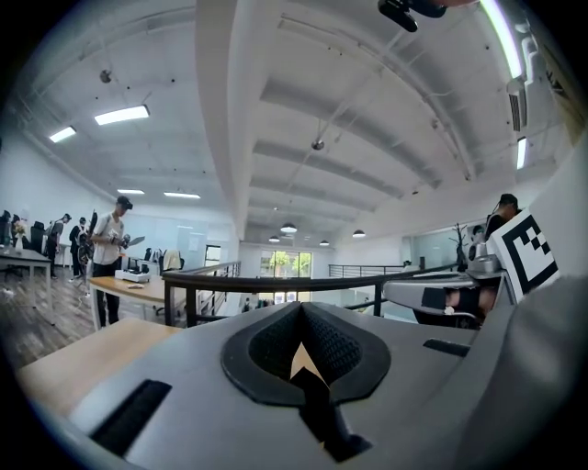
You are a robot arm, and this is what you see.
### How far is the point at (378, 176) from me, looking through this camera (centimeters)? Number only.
403

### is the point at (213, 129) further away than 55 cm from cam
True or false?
true

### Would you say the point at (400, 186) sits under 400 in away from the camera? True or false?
true

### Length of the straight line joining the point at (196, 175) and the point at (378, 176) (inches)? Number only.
238

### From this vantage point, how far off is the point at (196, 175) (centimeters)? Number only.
384

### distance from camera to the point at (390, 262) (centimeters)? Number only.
531

